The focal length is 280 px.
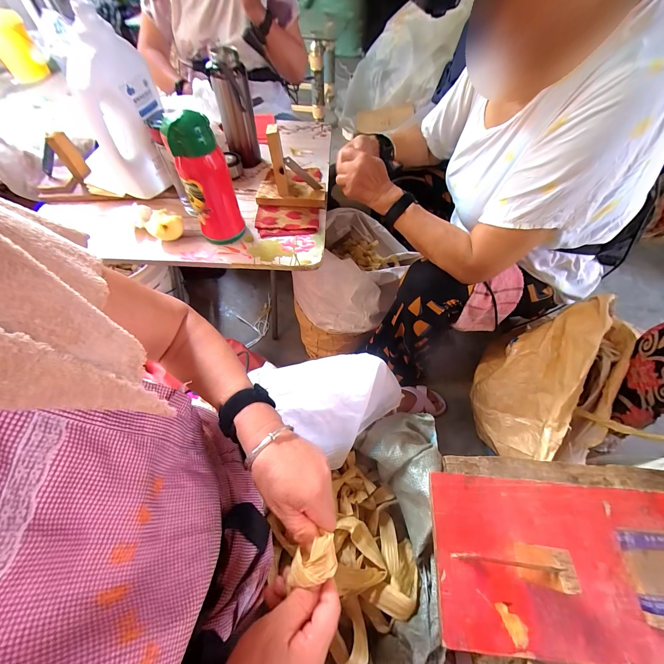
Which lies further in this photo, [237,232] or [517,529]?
[237,232]

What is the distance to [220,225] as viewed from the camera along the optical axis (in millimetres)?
537

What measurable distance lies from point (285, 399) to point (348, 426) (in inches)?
4.32

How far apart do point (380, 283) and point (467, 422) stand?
0.48 m

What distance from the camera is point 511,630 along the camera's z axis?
0.31m

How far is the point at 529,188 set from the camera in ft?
1.44

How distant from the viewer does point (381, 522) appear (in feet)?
1.65

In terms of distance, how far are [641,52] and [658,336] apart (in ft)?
1.81

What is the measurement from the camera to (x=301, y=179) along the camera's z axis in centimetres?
63.4

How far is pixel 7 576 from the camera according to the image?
0.496ft

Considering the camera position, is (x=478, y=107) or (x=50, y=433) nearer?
(x=50, y=433)

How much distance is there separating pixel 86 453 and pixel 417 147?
84.3cm

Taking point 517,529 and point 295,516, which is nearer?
point 295,516

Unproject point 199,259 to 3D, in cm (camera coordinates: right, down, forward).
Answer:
(-24.9, -13.6, 53.5)

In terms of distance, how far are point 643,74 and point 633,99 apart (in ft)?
0.12

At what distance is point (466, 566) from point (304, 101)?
2353mm

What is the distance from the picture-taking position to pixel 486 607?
31.4cm

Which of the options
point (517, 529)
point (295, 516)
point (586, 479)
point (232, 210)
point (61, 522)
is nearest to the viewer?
point (61, 522)

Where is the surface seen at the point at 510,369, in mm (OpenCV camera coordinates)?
(421, 89, 673)

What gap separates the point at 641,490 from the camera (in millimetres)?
380

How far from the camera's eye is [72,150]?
596 millimetres

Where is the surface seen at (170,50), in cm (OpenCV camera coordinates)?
(-48.9, -85.2, 86.3)

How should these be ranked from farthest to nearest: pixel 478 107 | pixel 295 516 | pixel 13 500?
1. pixel 478 107
2. pixel 295 516
3. pixel 13 500
